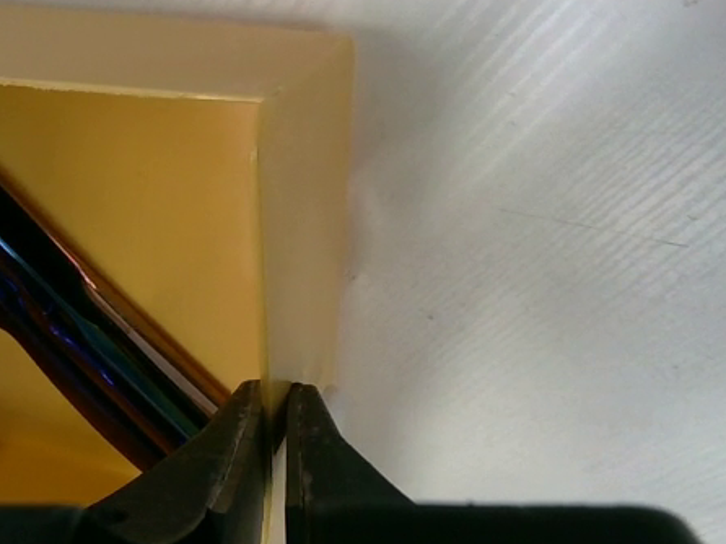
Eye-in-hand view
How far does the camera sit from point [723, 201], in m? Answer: 0.165m.
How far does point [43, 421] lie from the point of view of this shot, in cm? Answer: 22.9cm.
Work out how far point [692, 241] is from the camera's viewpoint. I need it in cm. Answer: 17.1cm.
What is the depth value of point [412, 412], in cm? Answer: 21.8cm.
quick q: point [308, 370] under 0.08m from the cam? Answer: No.
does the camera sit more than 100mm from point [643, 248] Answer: Yes.
